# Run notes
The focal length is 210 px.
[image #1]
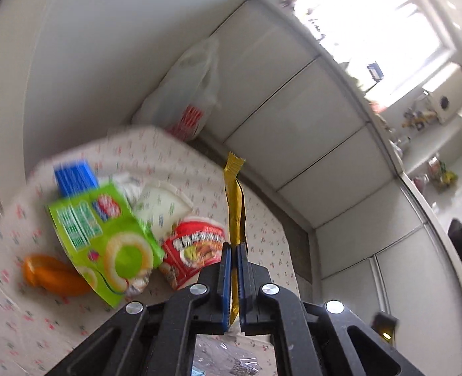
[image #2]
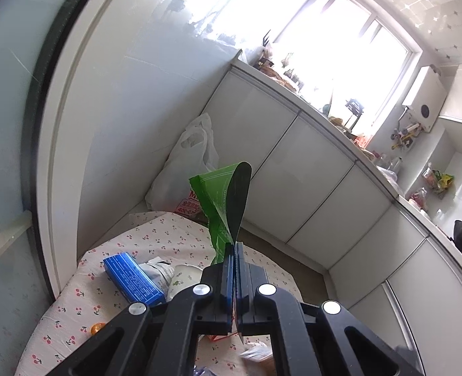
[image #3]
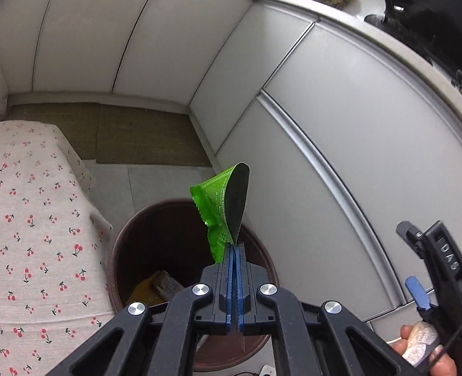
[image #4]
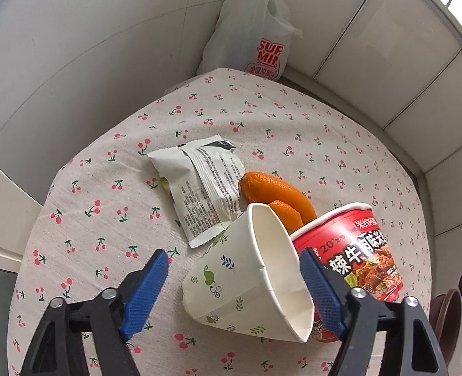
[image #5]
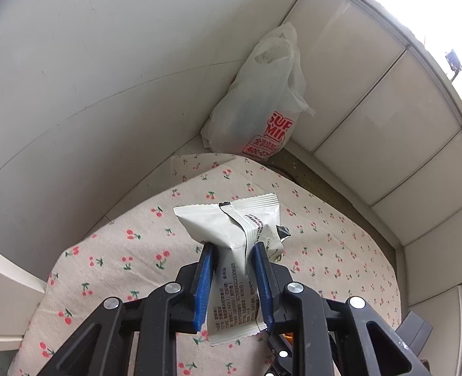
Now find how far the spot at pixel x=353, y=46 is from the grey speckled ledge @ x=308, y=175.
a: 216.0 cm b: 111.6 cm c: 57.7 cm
c
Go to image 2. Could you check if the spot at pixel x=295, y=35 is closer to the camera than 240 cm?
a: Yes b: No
a
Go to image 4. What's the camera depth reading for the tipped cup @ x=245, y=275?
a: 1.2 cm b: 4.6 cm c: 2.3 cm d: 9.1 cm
d
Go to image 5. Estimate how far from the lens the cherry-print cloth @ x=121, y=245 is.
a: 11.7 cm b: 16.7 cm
b
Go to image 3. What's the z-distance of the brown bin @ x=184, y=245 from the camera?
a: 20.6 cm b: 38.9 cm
b
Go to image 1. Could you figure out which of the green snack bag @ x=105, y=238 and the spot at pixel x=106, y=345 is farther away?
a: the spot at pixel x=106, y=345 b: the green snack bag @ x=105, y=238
b
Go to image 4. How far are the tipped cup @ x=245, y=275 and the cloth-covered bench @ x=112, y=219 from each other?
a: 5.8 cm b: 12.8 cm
b
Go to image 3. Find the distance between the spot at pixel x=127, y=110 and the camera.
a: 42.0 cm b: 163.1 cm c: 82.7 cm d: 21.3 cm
c
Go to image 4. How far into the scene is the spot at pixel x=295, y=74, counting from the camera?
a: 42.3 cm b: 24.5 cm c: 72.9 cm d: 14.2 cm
c
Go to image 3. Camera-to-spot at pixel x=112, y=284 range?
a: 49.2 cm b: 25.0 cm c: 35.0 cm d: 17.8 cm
d
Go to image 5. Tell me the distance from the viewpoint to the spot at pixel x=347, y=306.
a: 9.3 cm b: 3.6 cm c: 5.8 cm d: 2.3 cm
c
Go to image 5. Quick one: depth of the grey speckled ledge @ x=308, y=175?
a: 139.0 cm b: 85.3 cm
b
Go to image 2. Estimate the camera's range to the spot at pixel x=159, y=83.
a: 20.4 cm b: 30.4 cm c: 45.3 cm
c
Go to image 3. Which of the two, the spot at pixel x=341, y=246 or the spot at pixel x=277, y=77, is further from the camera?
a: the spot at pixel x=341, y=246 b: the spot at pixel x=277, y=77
b
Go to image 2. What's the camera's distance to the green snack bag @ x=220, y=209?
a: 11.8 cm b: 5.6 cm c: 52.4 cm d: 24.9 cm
a
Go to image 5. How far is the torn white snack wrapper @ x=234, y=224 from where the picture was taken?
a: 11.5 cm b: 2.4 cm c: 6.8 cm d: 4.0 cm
a
